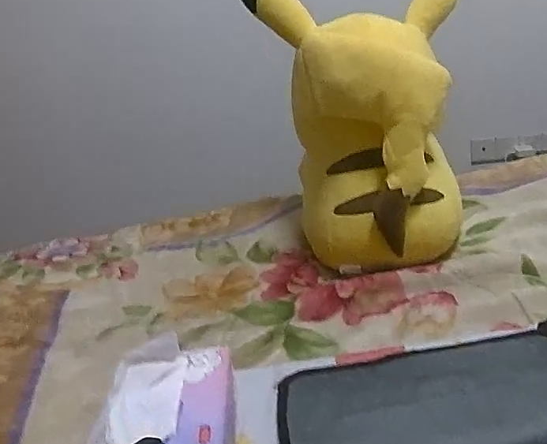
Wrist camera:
what depth is point (x=1, y=24) at
Roughly is fine. -> About 5 feet.
Please tell me the depth of point (x=197, y=35) as seen from the camera. Roughly is fine. -> About 6 feet.
Give me the depth of point (x=4, y=148). Roughly is fine. -> About 6 feet.
